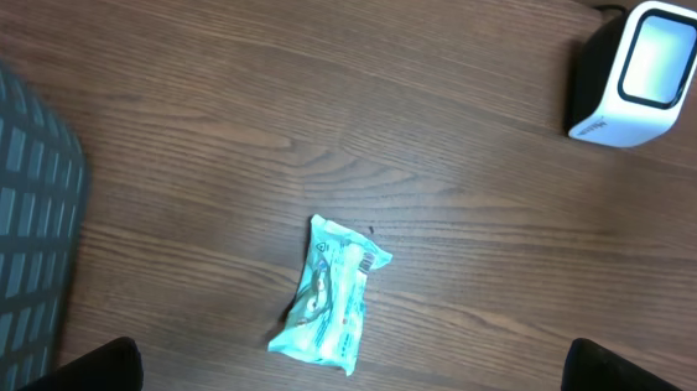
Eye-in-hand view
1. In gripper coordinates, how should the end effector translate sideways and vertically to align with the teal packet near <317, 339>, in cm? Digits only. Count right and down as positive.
(-2.5, 17.5)
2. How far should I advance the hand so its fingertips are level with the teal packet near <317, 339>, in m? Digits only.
0.196
